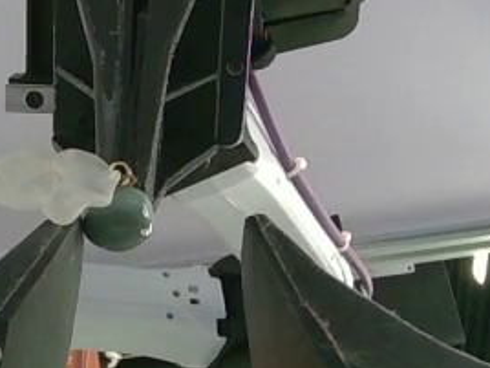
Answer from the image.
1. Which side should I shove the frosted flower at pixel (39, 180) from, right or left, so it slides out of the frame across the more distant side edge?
Left.
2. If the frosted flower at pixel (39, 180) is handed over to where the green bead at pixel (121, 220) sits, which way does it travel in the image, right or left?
Right.
